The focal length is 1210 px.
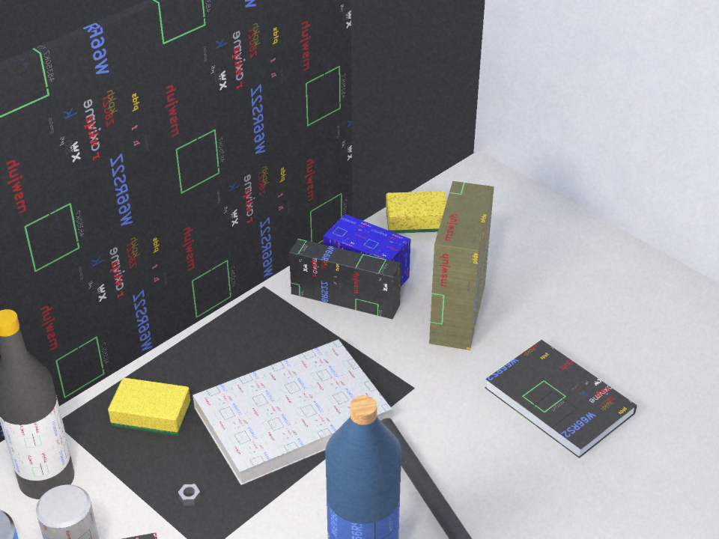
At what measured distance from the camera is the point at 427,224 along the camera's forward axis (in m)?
2.057

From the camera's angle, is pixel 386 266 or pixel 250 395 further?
pixel 386 266

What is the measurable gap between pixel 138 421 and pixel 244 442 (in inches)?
6.31

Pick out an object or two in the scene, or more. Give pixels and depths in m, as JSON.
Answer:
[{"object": "book", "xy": [284, 409], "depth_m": 1.722}, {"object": "nut", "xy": [187, 490], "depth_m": 1.640}]

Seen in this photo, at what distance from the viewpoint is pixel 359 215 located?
10.246 ft

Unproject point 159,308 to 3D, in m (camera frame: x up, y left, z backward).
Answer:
(-0.076, 0.392, -2.386)

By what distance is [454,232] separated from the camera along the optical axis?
1.753 meters

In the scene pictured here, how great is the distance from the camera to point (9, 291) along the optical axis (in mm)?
2084

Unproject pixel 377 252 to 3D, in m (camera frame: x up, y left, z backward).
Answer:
(0.026, -0.029, -1.900)

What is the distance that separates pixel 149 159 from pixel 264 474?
2.416 feet

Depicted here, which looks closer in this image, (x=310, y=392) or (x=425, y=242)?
(x=310, y=392)

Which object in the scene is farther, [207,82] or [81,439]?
[207,82]

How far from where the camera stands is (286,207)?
8.265ft

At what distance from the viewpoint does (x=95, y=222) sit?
2151 mm

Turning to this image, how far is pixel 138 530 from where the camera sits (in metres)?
1.600

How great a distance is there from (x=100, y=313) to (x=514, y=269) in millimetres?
793

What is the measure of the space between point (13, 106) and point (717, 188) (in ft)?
3.622

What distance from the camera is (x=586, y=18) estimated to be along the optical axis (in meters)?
1.914
